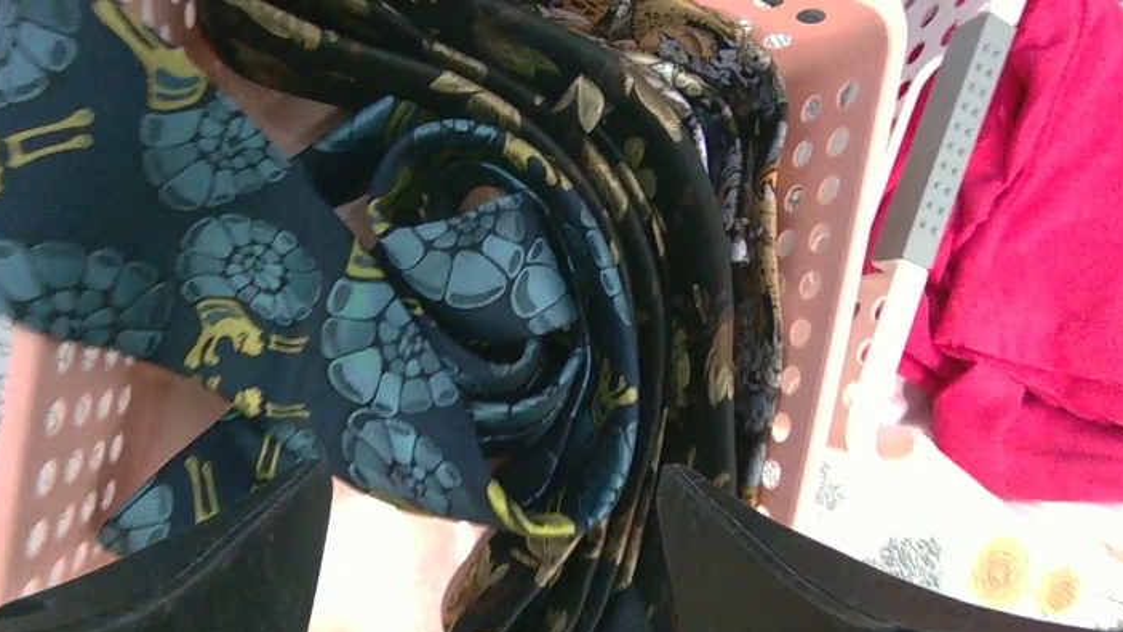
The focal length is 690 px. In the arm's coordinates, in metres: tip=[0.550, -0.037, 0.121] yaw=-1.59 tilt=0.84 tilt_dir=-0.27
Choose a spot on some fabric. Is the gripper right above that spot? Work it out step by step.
Fabric: at (487, 356)
Where the gripper would land: (450, 443)
Gap right in the picture ≈ 0.011 m
Gap up in the picture ≈ 0.026 m
Picture right, in the arm's axes = (cos(yaw), sin(yaw)) = (cos(-1.59), sin(-1.59)) = (-0.019, -1.000)
Picture up, in the arm's axes = (-sin(yaw), cos(yaw)) = (1.000, -0.019)
Move = gap right × picture right + gap up × picture up = 0.011 × (-0.019, -1.000) + 0.026 × (1.000, -0.019) = (0.026, -0.011) m
Target = tip + move = (0.550, -0.037) + (0.026, -0.011) = (0.576, -0.048) m
Distance to move = √(0.026² + (-0.011)²) = 0.028 m
Lined up (within 0.02 m)? 0.028 ≥ 0.02, so no
